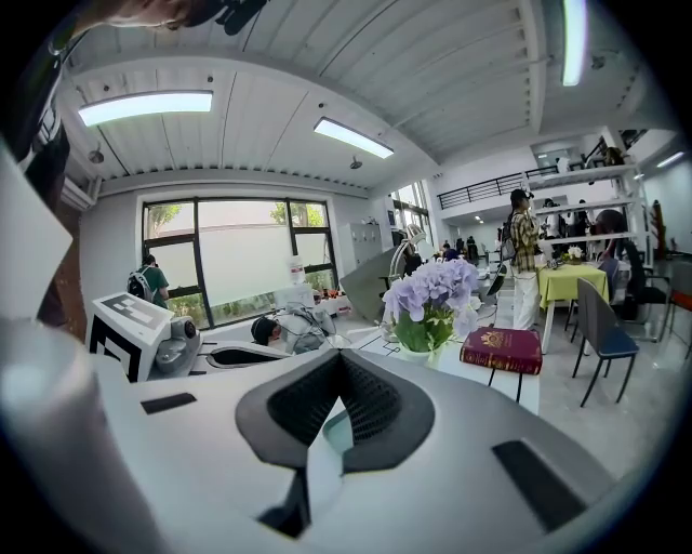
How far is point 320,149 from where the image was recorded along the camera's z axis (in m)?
2.196

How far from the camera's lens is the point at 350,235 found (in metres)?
2.997

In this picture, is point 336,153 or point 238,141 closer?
point 238,141

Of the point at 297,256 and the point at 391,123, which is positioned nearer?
the point at 391,123

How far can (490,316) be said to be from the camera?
73.25 inches

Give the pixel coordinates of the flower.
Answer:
(429, 294)

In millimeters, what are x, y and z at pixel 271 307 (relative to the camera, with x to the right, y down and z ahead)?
(-1396, 679, 2967)

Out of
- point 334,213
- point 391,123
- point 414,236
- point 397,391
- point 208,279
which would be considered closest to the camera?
point 397,391

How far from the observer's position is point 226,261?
2.519 m

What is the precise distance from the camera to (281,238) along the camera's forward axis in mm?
3119

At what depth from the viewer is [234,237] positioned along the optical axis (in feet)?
8.519

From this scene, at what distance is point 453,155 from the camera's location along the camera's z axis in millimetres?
2264

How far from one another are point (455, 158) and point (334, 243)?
2.958 metres

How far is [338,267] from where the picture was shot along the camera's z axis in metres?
3.626

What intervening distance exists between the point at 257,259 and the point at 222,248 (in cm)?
67.2

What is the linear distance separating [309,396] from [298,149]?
288.8 centimetres

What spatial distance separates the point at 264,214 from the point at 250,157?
3.690 feet

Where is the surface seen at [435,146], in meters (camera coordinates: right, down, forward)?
(1.557, -2.163, 2.186)
